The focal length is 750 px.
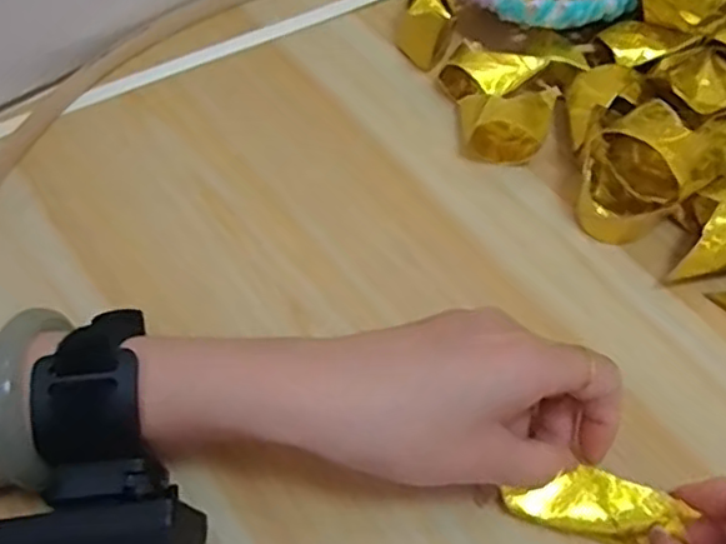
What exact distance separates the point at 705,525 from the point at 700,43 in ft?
0.775

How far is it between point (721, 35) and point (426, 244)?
180mm

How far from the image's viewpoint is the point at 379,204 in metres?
0.382

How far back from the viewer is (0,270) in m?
0.359

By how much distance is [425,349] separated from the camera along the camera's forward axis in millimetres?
268

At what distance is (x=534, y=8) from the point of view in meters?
0.403

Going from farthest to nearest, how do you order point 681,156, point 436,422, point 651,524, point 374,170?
point 374,170 → point 681,156 → point 651,524 → point 436,422

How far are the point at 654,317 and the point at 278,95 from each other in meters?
0.231

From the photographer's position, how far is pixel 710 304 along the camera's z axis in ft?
1.170

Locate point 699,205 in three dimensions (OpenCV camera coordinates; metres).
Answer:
(0.166, -0.033, 0.374)

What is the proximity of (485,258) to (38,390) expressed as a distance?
20.5 cm

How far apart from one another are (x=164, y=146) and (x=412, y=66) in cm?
14.9

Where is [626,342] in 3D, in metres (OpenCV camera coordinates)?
(0.118, 0.031, 0.343)

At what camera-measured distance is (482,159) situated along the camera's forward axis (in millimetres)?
399

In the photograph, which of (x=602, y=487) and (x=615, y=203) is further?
(x=615, y=203)

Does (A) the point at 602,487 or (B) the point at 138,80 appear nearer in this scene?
(A) the point at 602,487

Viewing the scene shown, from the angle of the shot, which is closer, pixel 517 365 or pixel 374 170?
pixel 517 365

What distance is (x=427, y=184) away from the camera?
392 millimetres

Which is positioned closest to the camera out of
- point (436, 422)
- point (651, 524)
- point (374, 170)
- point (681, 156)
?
point (436, 422)

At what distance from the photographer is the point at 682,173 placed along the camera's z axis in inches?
13.47

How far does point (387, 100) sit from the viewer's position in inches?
16.81

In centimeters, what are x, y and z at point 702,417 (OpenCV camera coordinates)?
(14.6, 6.1, 33.1)

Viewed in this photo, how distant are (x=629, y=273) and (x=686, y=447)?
83 mm
